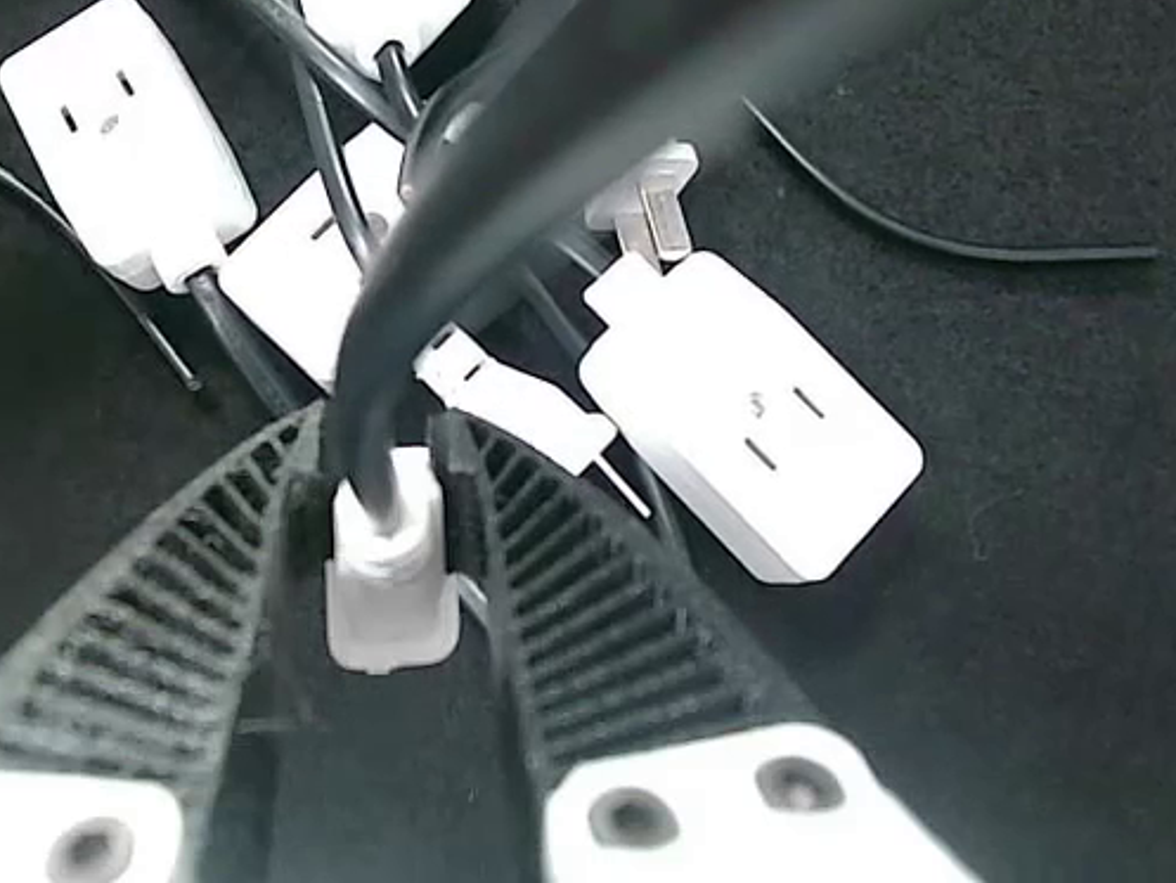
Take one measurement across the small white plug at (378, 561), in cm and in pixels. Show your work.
True size ~ 1.3 cm
Endpoints: (327, 561), (446, 561)
Apparent size = 446 - 327 = 119 px
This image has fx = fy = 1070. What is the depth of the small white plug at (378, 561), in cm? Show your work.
Depth = focal length * true size / apparent size = 1070 * 1.3 / 119 = 11.7 cm
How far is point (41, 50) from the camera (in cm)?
19.4
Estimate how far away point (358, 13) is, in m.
0.183
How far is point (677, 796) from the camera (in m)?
0.076
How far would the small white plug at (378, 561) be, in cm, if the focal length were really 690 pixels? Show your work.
Depth = focal length * true size / apparent size = 690 * 1.3 / 119 = 7.5 cm
